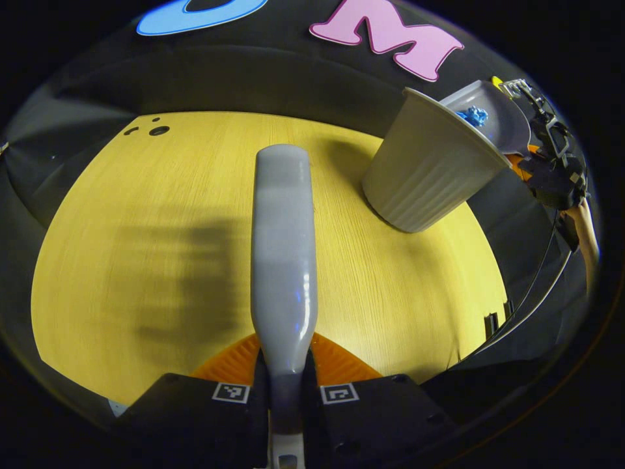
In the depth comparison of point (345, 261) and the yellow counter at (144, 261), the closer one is the yellow counter at (144, 261).
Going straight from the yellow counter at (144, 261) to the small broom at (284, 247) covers 21 cm.
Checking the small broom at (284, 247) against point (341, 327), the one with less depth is the small broom at (284, 247).
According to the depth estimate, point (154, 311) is 17 cm from the camera.
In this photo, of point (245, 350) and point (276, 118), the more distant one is point (276, 118).
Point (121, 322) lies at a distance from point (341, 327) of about 27 cm.
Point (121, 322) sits 14 cm from the camera.
